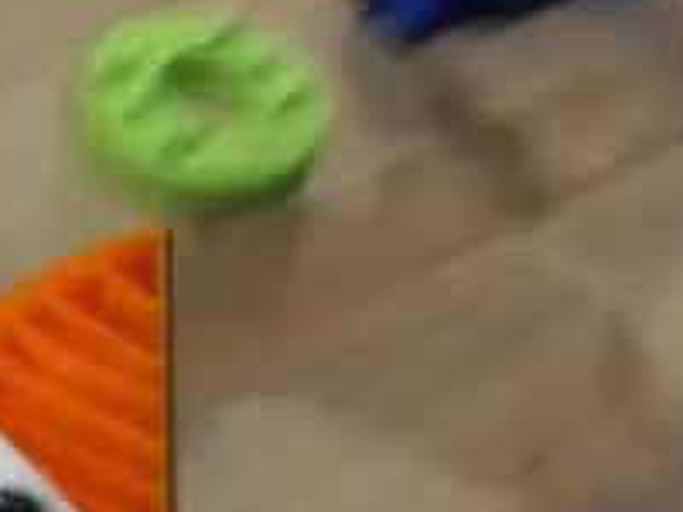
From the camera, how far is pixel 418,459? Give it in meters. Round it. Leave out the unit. 0.40
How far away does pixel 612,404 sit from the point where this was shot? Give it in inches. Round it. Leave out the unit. 17
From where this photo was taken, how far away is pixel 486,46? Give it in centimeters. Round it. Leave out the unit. 55
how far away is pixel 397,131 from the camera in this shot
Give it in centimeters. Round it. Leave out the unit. 49
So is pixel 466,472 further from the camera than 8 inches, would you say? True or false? True
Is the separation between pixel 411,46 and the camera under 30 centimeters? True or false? False
